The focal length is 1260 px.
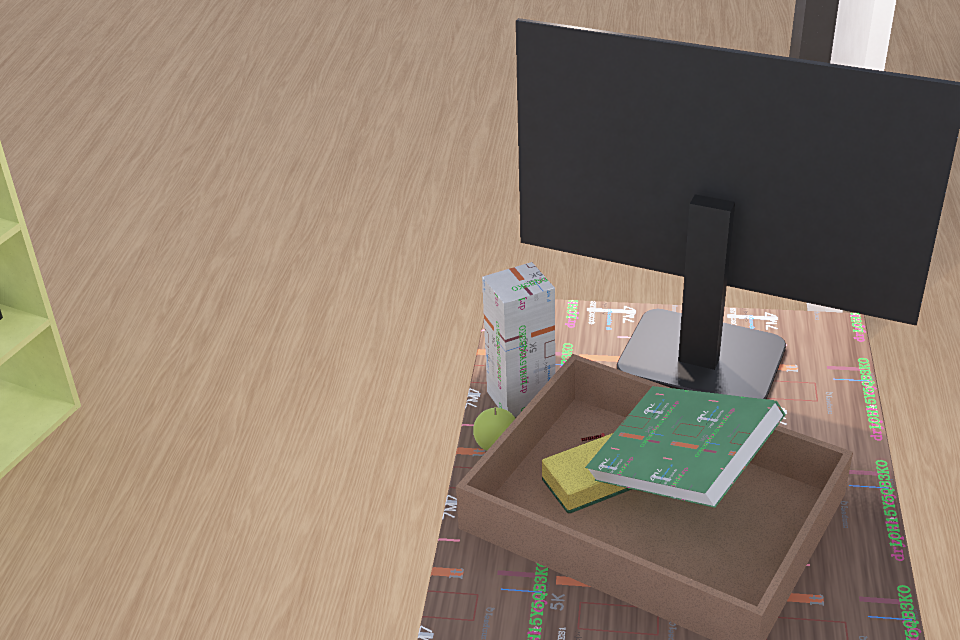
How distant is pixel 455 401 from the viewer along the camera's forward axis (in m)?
3.13

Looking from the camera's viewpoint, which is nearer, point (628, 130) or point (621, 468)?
point (621, 468)

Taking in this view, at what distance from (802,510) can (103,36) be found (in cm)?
406.3

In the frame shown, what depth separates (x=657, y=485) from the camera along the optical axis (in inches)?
58.61

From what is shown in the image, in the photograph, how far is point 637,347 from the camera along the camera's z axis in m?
1.86

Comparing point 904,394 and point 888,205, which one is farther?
point 904,394

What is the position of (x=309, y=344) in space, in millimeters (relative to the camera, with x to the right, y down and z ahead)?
(-451, 65, 3333)

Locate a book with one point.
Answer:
(686, 444)

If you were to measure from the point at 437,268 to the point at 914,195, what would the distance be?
2.13m

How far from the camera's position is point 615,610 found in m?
1.49

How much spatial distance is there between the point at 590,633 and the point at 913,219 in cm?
65.4

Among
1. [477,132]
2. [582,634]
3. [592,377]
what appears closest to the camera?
[582,634]

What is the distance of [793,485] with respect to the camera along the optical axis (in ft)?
5.37

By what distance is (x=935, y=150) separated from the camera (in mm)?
1519

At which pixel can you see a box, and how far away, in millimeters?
(518, 335), 1681 millimeters

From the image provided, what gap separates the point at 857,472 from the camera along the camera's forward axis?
1.66 m

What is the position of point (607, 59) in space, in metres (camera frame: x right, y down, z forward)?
(0.165, -0.337, 1.628)

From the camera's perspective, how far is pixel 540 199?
5.909 feet

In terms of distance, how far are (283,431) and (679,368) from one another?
147.3 centimetres
